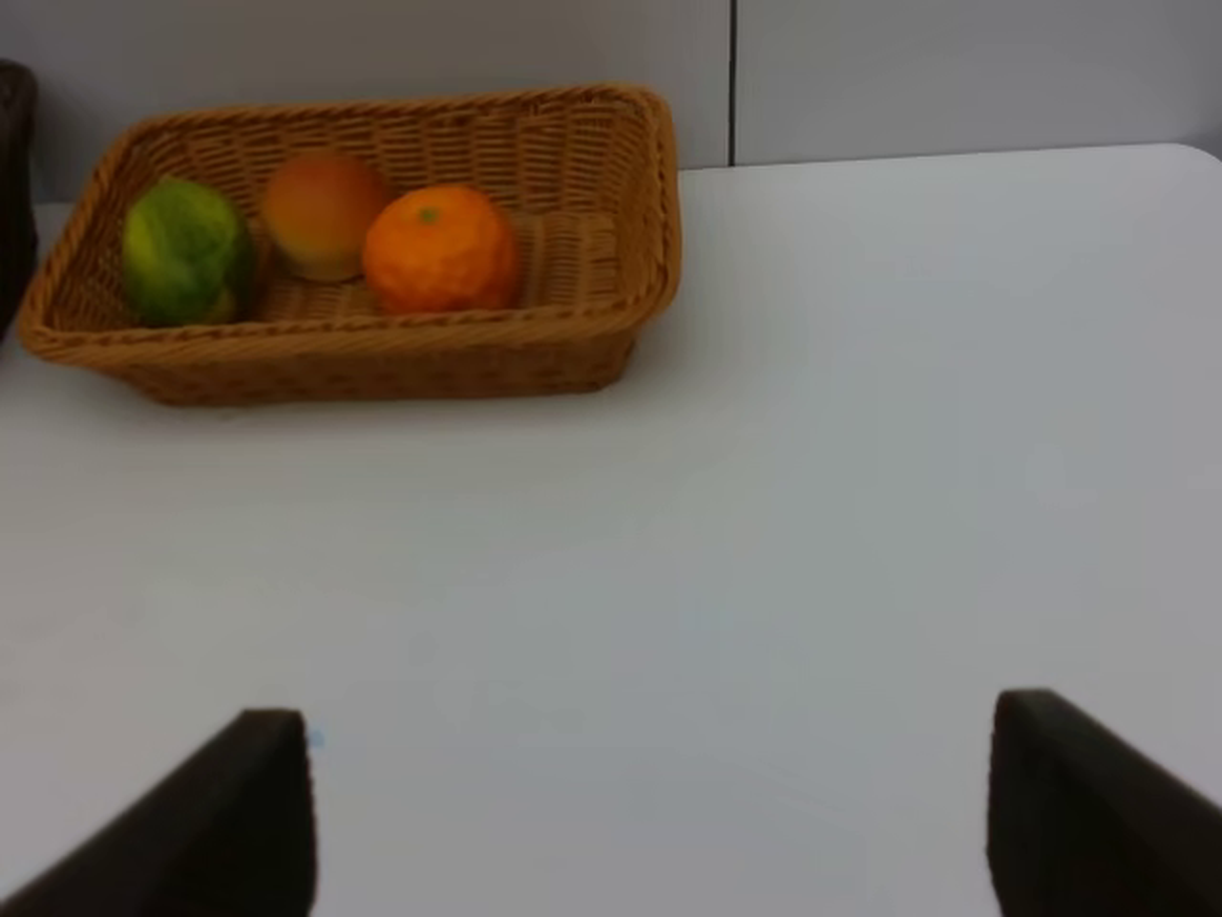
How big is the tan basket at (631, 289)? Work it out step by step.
Physical span ≈ 29.8 cm
Edge pixels: (37, 275), (681, 232)
Span in pixels = √((681 - 37)² + (275 - 232)²) = 645 px
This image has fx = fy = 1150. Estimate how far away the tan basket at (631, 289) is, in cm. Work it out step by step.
Depth = focal length · physical span / span in pixels = 1150 · 29.8 / 645 = 53.1 cm
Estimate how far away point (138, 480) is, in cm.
53.6
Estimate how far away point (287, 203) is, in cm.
59.2
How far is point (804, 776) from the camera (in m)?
0.41
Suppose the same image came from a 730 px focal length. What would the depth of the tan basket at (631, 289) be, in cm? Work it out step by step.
Depth = focal length · physical span / span in pixels = 730 · 29.8 / 645 = 33.7 cm
